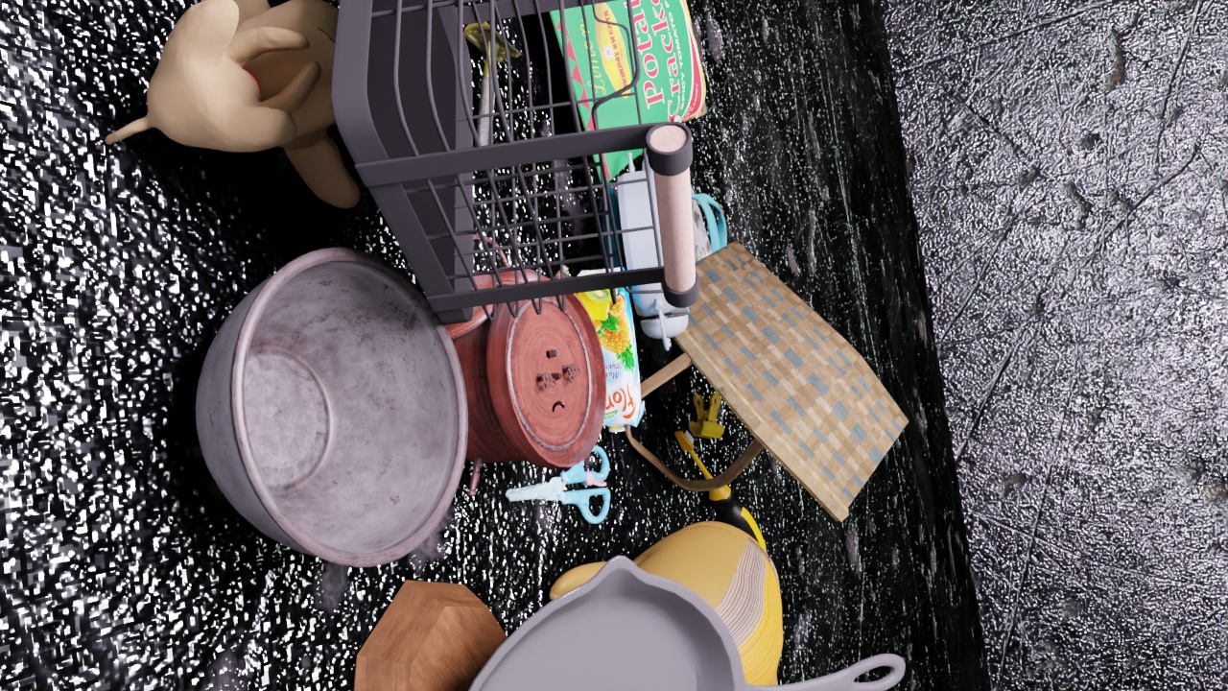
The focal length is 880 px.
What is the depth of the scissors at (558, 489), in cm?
65.0
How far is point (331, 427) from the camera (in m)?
0.384
